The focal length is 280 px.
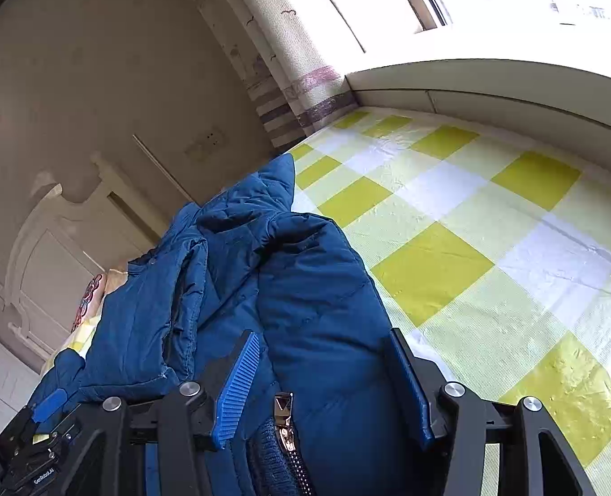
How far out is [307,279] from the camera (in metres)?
0.160

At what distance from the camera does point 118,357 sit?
158 mm

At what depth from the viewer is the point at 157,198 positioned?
1094 millimetres

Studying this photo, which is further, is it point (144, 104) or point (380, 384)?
point (144, 104)

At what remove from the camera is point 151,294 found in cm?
19.2

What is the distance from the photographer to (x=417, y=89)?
0.289m

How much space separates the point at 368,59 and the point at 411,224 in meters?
0.445

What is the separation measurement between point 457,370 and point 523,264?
68 millimetres

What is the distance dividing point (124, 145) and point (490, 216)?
127.4 centimetres

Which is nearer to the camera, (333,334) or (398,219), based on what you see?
(333,334)

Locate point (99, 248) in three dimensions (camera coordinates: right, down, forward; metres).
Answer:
(-1.004, -0.021, 1.071)

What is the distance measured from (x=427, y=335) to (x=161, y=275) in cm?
19.3

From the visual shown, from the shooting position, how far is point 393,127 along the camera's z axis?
31.6cm

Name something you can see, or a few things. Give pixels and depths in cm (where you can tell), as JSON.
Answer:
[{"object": "white window ledge", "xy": [499, 89]}, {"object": "bed sheet", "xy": [499, 241], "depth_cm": 13.1}, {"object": "jacket", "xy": [320, 308], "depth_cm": 14.3}]

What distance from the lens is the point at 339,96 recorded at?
444 millimetres

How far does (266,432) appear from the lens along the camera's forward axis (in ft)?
0.355

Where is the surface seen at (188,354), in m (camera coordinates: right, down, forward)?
(-0.081, 0.072, 0.168)

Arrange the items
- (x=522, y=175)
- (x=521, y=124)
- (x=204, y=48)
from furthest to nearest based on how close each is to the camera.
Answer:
1. (x=204, y=48)
2. (x=521, y=124)
3. (x=522, y=175)
